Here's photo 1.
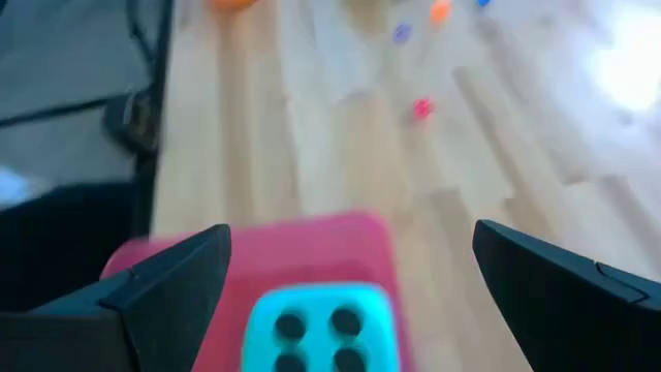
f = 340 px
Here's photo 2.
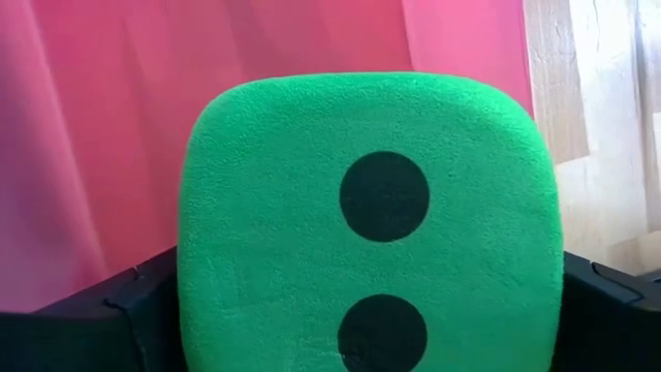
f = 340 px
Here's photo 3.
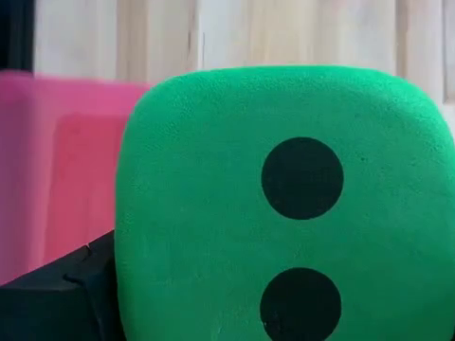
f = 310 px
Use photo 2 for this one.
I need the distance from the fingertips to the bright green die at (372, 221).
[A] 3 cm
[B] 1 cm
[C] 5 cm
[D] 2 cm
[C] 5 cm
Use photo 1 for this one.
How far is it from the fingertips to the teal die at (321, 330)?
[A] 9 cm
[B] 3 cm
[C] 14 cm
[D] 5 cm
[A] 9 cm
